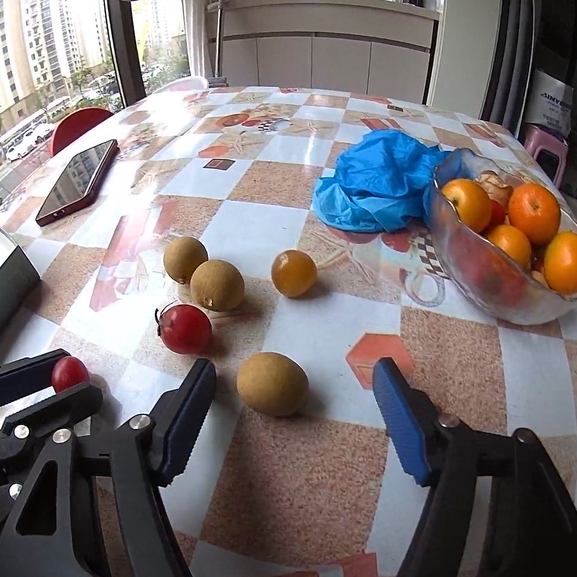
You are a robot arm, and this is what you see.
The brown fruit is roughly 1.1 inches across.
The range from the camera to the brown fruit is 3.9 inches.
